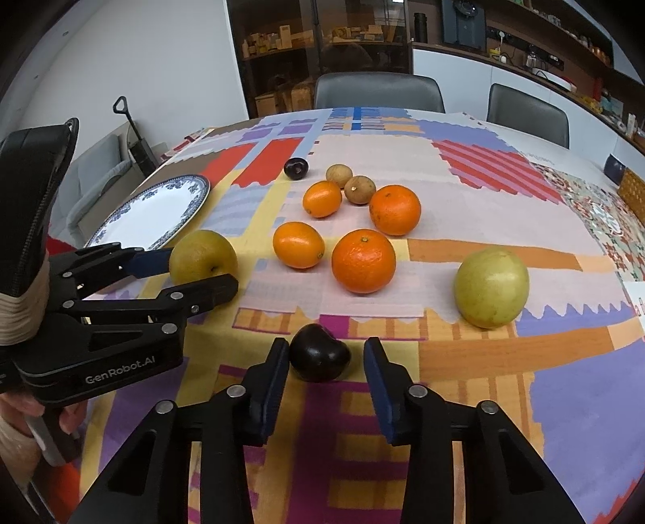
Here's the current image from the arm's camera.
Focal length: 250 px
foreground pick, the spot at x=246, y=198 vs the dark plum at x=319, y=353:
dark plum at x=319, y=353
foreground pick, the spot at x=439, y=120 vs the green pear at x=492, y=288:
green pear at x=492, y=288
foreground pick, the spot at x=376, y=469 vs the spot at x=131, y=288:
spot at x=376, y=469
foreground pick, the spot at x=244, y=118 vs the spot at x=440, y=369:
spot at x=440, y=369
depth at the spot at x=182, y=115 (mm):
1282
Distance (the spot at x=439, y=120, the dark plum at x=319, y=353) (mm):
580
